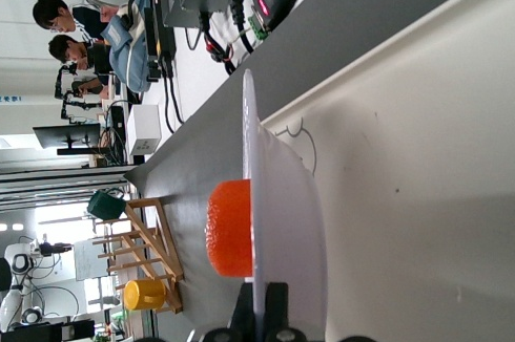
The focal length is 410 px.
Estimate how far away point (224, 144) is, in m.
0.539
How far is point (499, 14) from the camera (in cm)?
17.4
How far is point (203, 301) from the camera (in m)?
0.719
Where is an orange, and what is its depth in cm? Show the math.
Position in the image: (229, 205)
Edges: (227, 181), (229, 276)
Size in pixels = √((229 − 227)² + (276 − 181)²) = 95 px
Physical size ≈ 4.9 cm
Distance from the camera = focal length × physical size ÷ size in pixels = 410 × 4.9 ÷ 95 = 21.1 cm
